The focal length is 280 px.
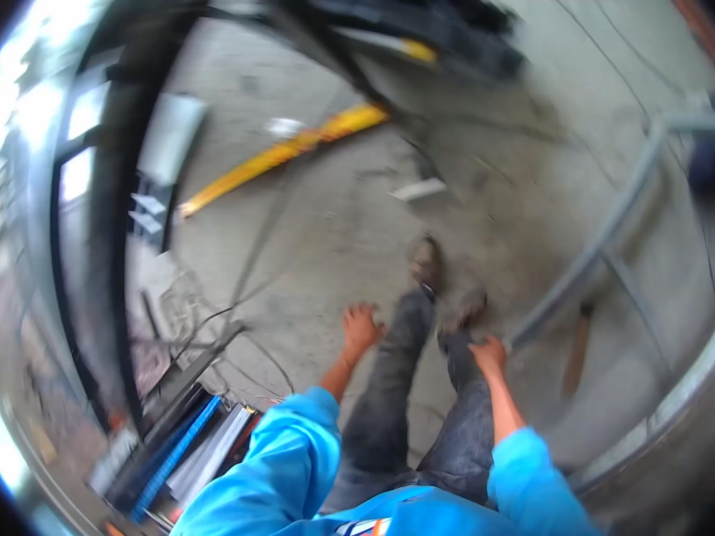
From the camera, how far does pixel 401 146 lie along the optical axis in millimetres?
794

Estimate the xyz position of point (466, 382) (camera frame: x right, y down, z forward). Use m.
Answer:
(0.241, 0.256, 0.537)

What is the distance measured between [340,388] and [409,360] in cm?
19.9

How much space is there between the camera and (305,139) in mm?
831

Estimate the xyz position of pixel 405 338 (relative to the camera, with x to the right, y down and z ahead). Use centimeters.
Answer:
(11.4, 16.8, 63.5)

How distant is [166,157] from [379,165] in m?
0.953

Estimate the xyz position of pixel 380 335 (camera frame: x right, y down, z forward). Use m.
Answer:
(0.052, 0.158, 0.625)

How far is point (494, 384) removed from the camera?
43.8 centimetres

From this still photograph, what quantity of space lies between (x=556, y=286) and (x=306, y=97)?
1090 millimetres

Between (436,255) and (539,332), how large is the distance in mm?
517

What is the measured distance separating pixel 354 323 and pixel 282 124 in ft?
2.353

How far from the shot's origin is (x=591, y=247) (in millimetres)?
662

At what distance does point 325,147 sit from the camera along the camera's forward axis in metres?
0.797

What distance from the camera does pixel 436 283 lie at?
3.067 ft

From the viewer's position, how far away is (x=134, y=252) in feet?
3.817

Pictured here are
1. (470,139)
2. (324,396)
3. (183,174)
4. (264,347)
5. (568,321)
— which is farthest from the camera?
(264,347)

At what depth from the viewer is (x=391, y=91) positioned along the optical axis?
719 millimetres

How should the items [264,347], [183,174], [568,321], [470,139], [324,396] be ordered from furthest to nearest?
[264,347] → [183,174] → [568,321] → [470,139] → [324,396]

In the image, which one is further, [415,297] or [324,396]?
[415,297]

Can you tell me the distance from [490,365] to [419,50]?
60.8 cm

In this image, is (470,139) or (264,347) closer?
(470,139)

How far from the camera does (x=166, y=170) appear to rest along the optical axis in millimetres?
962

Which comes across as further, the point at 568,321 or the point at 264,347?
the point at 264,347
